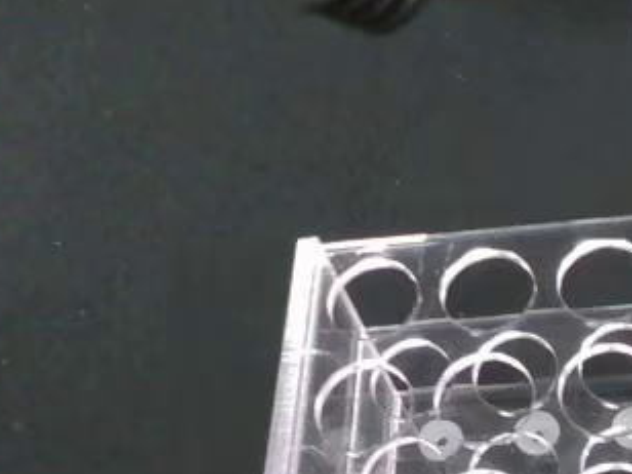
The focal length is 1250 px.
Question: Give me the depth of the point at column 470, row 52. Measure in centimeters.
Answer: 38.3 centimeters

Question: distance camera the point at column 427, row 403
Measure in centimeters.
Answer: 30.2 centimeters

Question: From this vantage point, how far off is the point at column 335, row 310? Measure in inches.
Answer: 10.3 inches

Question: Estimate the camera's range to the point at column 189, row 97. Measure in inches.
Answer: 16.0 inches

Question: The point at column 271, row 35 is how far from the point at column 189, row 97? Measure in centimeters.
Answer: 3.4 centimeters

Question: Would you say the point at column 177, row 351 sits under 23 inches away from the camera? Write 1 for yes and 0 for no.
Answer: 1

